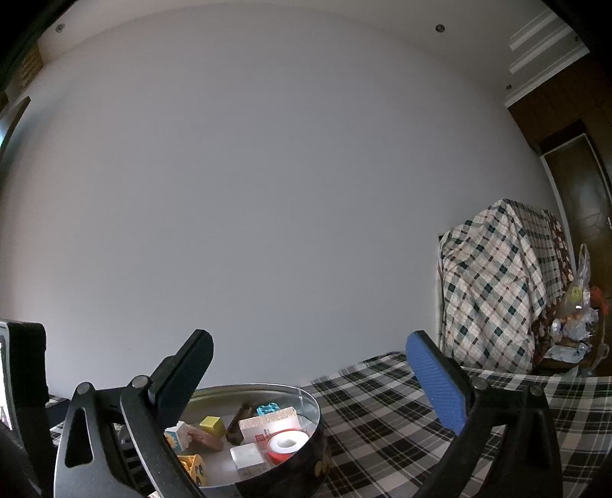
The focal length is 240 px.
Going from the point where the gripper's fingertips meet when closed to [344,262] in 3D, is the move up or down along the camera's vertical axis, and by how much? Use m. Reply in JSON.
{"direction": "up", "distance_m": 0.039}

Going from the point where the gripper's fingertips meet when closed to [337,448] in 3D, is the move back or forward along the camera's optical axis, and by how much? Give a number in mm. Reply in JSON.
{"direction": "forward", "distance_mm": 92}

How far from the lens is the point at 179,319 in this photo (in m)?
0.421

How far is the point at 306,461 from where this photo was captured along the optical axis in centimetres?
15.3

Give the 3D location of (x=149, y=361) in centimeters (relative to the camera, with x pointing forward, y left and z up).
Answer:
(38.2, 33.6, -20.7)

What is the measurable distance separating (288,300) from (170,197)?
35.3 centimetres

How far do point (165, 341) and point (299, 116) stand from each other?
0.653 m

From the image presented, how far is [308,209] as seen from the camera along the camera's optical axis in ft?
1.764

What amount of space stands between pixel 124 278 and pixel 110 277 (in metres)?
0.040

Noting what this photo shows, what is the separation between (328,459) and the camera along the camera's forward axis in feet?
0.619

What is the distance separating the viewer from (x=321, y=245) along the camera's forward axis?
1.759 feet

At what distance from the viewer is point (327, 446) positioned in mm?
218

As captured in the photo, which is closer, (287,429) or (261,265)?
(287,429)

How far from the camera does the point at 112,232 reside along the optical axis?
39.5cm

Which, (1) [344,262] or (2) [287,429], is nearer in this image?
(2) [287,429]

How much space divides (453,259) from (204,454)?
2.429ft

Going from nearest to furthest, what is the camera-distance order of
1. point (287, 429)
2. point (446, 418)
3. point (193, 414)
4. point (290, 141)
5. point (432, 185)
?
point (446, 418) < point (287, 429) < point (193, 414) < point (290, 141) < point (432, 185)

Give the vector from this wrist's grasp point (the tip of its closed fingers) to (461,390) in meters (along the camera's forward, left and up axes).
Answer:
(-0.073, -0.049, -0.005)

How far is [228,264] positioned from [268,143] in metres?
0.313

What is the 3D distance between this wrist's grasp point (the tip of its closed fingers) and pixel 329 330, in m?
0.402

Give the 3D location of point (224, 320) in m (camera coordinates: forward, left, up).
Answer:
(0.449, 0.171, -0.115)

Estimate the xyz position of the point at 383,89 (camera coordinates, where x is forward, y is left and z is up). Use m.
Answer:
(0.693, -0.294, 0.682)

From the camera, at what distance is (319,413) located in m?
0.214

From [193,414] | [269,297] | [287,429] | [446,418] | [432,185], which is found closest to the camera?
[446,418]

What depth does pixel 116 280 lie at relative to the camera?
387 millimetres

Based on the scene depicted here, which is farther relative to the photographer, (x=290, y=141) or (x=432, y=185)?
(x=432, y=185)

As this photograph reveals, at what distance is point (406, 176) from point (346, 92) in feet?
1.165
